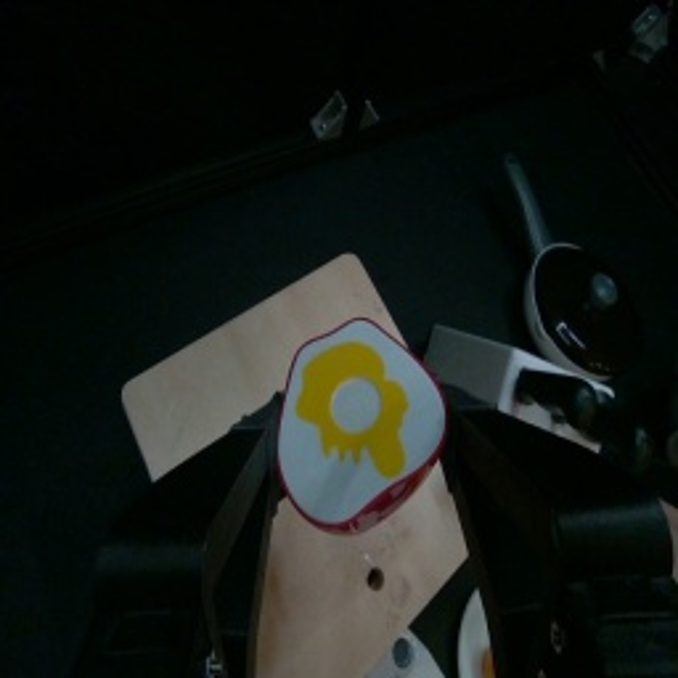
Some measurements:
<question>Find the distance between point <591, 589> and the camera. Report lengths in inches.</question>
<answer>2.8 in.</answer>
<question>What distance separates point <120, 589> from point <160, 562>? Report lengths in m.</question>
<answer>0.007 m.</answer>
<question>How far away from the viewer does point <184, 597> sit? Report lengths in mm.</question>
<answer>69 mm.</answer>
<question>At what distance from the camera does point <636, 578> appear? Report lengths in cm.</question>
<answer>7.1 cm.</answer>
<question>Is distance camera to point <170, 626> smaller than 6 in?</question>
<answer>Yes.</answer>
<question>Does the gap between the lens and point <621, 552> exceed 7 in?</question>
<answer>No.</answer>
